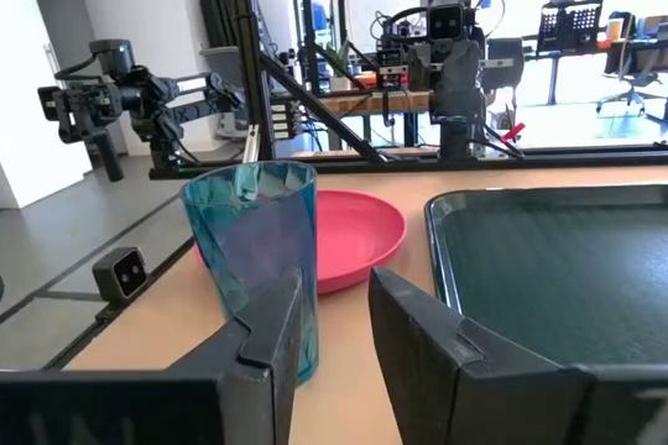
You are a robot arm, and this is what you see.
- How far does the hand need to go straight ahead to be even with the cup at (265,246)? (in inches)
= 4.0
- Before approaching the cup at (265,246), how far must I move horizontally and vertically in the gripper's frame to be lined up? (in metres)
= 0.033 left, then 0.033 down
